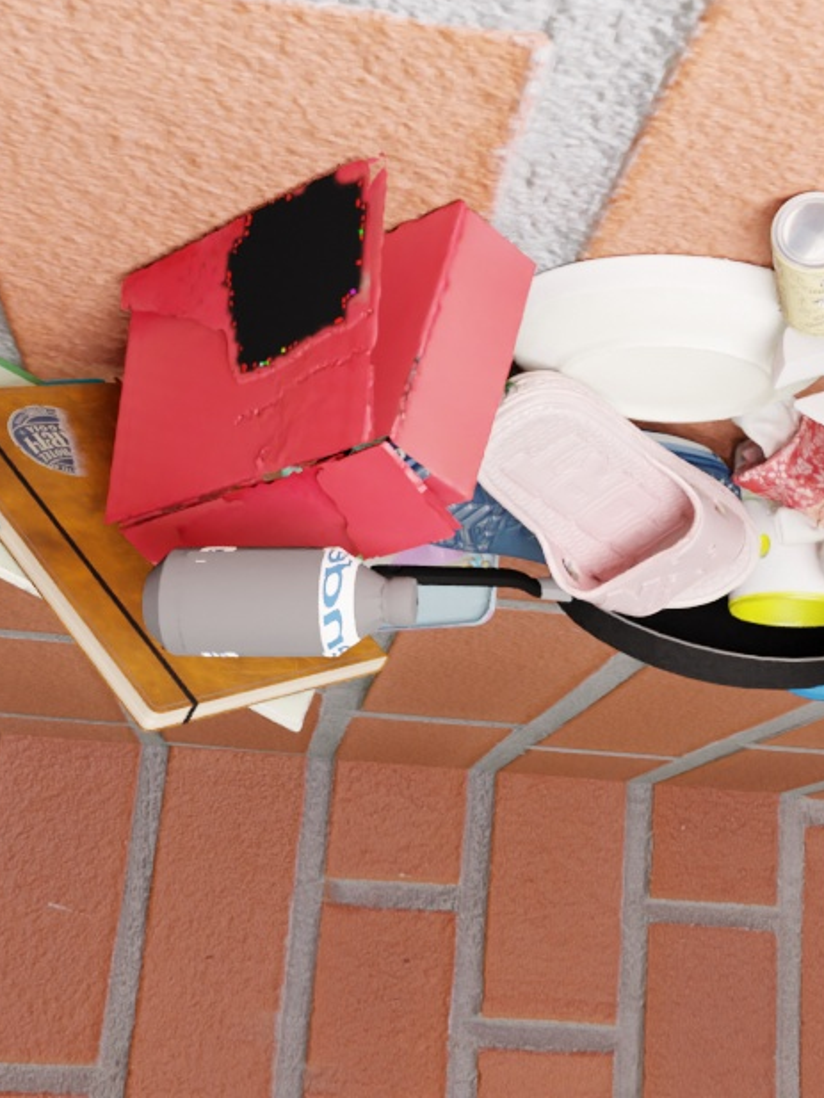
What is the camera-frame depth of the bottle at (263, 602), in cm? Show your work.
Edge pixels: (142, 602), (416, 602)
Actual span across the line of sight ≈ 11.4 cm
Span in pixels = 416 − 142 = 274 px
Focal length ≈ 1630 px
Depth = focal length × actual span ÷ span in pixels = 1630 × 11.4 ÷ 274 = 67.8 cm
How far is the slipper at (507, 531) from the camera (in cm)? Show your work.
Edge pixels: (389, 559), (718, 457)
Actual span across the line of sight ≈ 20.2 cm
Span in pixels = √((718 − 389)² + (559 − 457)²) = 344 px
Depth = focal length × actual span ÷ span in pixels = 1630 × 20.2 ÷ 344 = 95.7 cm
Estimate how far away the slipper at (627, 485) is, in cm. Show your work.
Edge pixels: (497, 407), (743, 583)
Actual span across the line of sight ≈ 16.4 cm
Span in pixels = √((743 − 497)² + (583 − 407)²) = 302 px
Depth = focal length × actual span ÷ span in pixels = 1630 × 16.4 ÷ 302 = 88.5 cm
